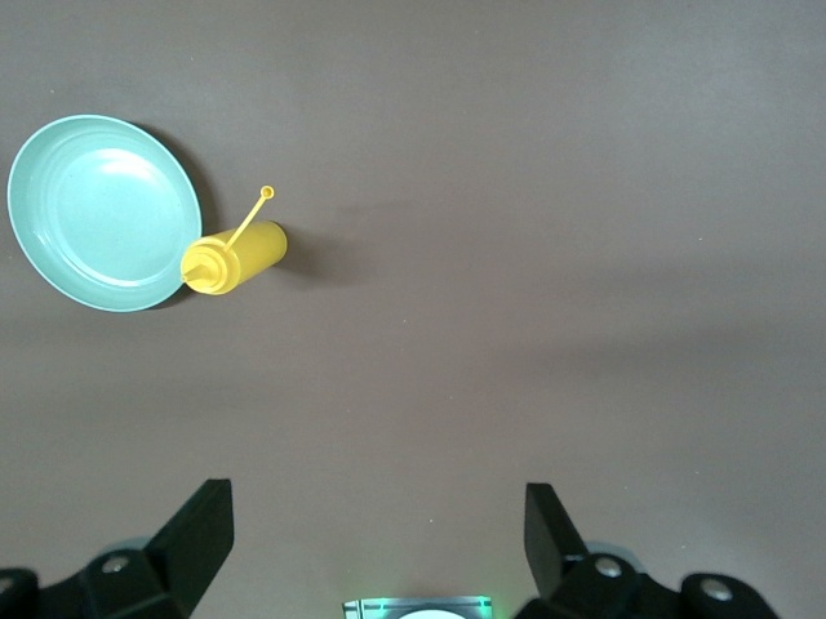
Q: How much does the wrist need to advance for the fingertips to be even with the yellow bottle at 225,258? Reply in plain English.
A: Ignoring sideways offset, the yellow bottle at 225,258 is ahead of the fingertips along the tool axis by 23.9 centimetres.
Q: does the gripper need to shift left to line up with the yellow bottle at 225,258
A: yep
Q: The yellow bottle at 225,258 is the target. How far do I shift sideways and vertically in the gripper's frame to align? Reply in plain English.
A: Aligning the claw with the yellow bottle at 225,258 in the gripper's own frame takes 13.7 centimetres to the left and 7.5 centimetres up.
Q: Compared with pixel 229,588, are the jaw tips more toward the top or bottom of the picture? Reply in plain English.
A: The jaw tips are nearer the top of the picture than pixel 229,588.
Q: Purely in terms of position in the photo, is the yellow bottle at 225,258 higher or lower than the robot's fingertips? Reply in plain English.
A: In the photo, the yellow bottle at 225,258 appears higher than the robot's fingertips.
